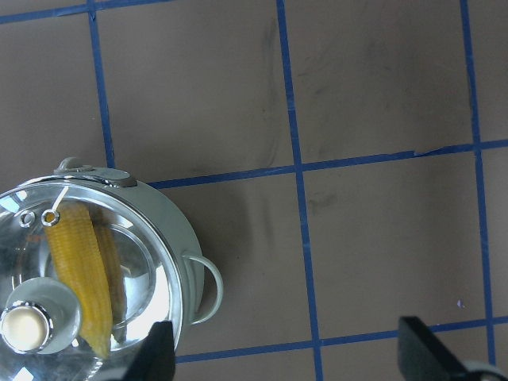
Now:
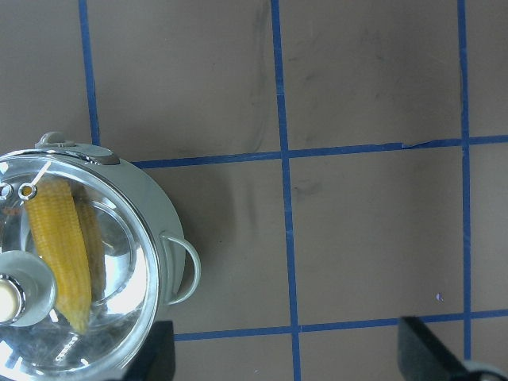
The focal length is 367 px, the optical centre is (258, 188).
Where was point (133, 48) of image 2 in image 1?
[144, 71]
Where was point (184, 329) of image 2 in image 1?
[207, 348]
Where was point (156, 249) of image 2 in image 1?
[179, 268]
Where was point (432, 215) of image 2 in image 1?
[449, 222]
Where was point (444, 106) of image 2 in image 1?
[453, 113]
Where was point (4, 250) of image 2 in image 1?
[26, 278]
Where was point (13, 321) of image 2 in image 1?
[40, 348]
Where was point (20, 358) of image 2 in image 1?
out of view
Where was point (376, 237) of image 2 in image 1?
[394, 247]
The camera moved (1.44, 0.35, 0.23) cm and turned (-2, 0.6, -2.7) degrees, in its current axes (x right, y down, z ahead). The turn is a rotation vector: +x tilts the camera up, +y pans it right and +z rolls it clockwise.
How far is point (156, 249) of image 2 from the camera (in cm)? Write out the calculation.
In image 1: (179, 268)
Lens distortion: small
Corrected for the turn = (179, 268) rotated by (2, -0.6, 2.7) degrees = (172, 251)
Parallax in x = 172 - 156 = 16 px
Pixels from centre = 172 - 258 = -86 px
Depth = (focal length * move right - pixels from centre * move ahead) / parallax = (367 * 1.44 - (-86) * 0.23) / 16 = (528.48 - (-19.78)) / 16 = 548.26 / 16 = 34.3 cm
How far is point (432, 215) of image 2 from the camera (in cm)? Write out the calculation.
In image 1: (449, 222)
Lens distortion: small
Corrected for the turn = (449, 222) rotated by (2, -0.6, 2.7) degrees = (442, 218)
Parallax in x = 442 - 432 = 10 px
Pixels from centre = 442 - 258 = 184 px
Depth = (focal length * move right - pixels from centre * move ahead) / parallax = (367 * 1.44 - 184 * 0.23) / 10 = (528.48 - 42.32) / 10 = 486.16 / 10 = 48.6 cm
